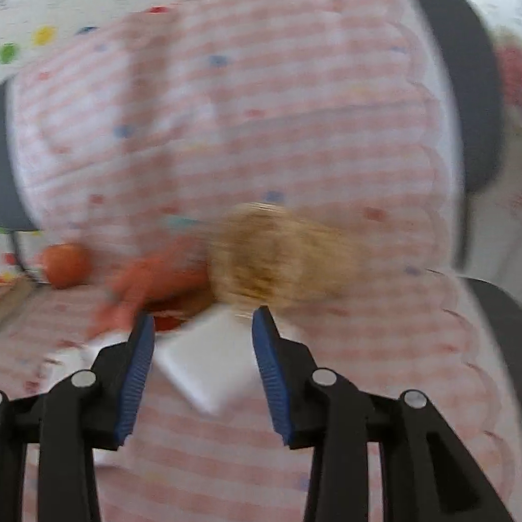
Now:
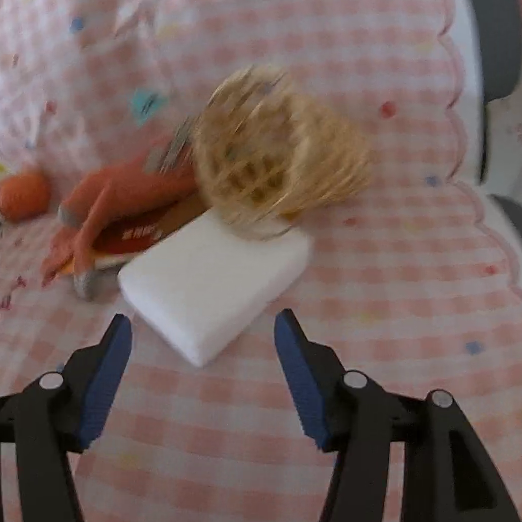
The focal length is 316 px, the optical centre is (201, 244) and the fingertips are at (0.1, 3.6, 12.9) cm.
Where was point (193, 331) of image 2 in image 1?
[207, 389]
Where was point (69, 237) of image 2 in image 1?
[110, 311]
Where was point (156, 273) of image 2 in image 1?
[180, 346]
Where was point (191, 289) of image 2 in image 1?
[206, 361]
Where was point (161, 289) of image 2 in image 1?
[184, 358]
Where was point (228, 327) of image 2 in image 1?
[233, 387]
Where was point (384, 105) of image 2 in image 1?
[372, 210]
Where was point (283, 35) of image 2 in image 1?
[290, 155]
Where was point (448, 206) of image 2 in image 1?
[422, 294]
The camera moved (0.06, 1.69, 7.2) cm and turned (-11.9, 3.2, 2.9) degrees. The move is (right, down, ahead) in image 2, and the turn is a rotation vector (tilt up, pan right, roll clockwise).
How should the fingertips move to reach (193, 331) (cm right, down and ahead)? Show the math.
Same point in image 1: (207, 389)
Lens distortion: too large to triangulate
Estimated depth: about 14.2 cm
Right of the camera = (x - centre x) * depth / focal length = (193 - 201) * 14.2 / 316 = -0.4 cm
Down from the camera = (y - centre y) * depth / focal length = (331 - 244) * 14.2 / 316 = 3.9 cm
Offset = (right, down, depth) - fingertips = (-0.4, 3.9, 14.2) - (0.1, 3.6, 12.9) = (-0.5, 0.3, 1.3) cm
Between the fingers? maybe
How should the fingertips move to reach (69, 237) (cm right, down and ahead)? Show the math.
Same point in image 1: (110, 311)
Lens distortion: too large to triangulate
Estimated depth: about 25.8 cm
Right of the camera: about -11.6 cm
Down from the camera: about -0.6 cm
Offset = (right, down, depth) - fingertips = (-11.6, -0.6, 25.8) - (0.1, 3.6, 12.9) = (-11.7, -4.2, 12.9) cm
Between the fingers? no
